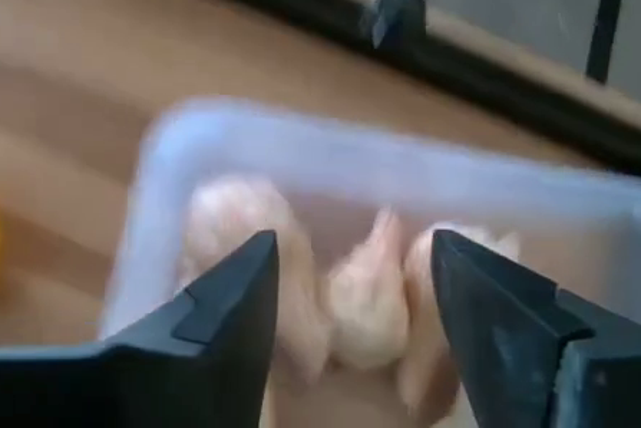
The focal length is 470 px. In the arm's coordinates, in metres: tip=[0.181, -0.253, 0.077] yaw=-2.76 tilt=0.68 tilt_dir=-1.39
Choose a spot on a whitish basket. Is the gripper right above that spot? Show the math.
Whitish basket: pixel (210, 141)
Where the gripper would land: (326, 270)
Offset right in the picture ≈ -0.039 m
Offset up in the picture ≈ 0.034 m
Picture right, in the arm's axes = (cos(yaw), sin(yaw)) = (cos(-2.76), sin(-2.76)) = (-0.928, -0.372)
Picture up, in the arm's axes = (-sin(yaw), cos(yaw)) = (0.372, -0.928)
Move = offset right × picture right + offset up × picture up = -0.039 × (-0.928, -0.372) + 0.034 × (0.372, -0.928) = (0.049, -0.017) m
Target = tip + move = (0.181, -0.253) + (0.049, -0.017) = (0.230, -0.270) m
Distance to move = √(0.049² + (-0.017)²) = 0.052 m
Lined up (within 0.02 m)? 0.052 ≥ 0.02, so no
